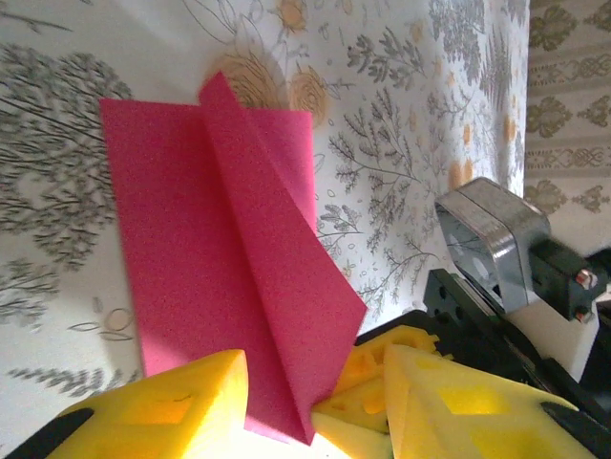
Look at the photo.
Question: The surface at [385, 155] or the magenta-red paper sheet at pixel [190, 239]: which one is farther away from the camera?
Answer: the surface at [385, 155]

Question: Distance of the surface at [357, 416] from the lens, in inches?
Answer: 6 inches

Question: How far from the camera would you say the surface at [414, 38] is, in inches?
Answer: 10 inches

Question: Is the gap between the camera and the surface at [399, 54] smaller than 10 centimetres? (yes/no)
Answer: no

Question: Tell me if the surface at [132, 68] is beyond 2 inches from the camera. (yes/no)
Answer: yes

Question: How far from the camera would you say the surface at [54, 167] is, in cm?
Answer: 10 centimetres

